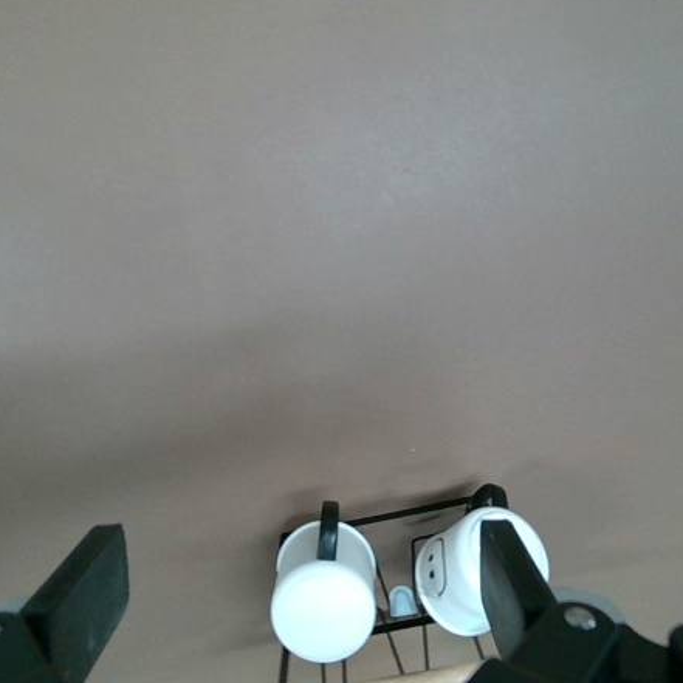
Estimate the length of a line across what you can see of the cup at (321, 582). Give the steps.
Real size ~ 8.3 cm
Endpoints: (276, 582), (374, 582)
Apparent size = 374 - 276 = 98 px
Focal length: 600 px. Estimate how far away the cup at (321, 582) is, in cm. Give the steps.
Distance from the camera = focal length * real size / apparent size = 600 * 8.3 / 98 = 50.8 cm
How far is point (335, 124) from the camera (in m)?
0.579
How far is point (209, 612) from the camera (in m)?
0.651
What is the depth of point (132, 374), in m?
0.611
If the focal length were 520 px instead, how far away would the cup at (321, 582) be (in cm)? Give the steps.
Distance from the camera = focal length * real size / apparent size = 520 * 8.3 / 98 = 44.0 cm
